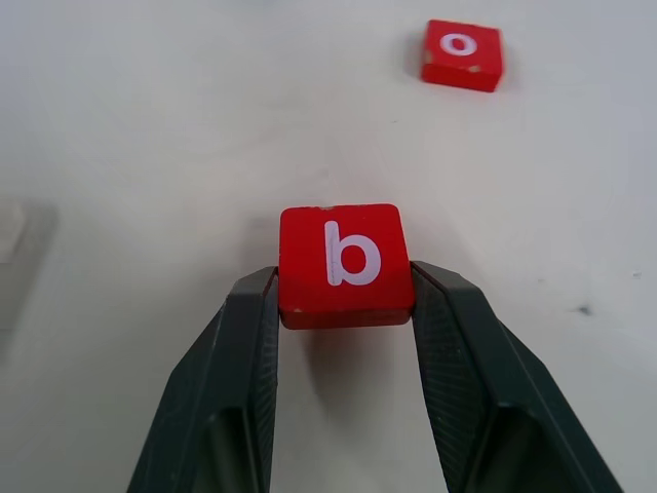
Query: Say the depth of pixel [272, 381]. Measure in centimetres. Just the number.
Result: 7.8
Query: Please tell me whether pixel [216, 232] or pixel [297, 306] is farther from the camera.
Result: pixel [216, 232]
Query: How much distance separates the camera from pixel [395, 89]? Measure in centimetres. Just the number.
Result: 16.5
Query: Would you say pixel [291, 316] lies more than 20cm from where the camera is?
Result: No.
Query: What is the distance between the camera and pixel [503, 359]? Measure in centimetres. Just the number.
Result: 6.3
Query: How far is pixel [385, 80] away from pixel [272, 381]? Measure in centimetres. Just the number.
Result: 13.5
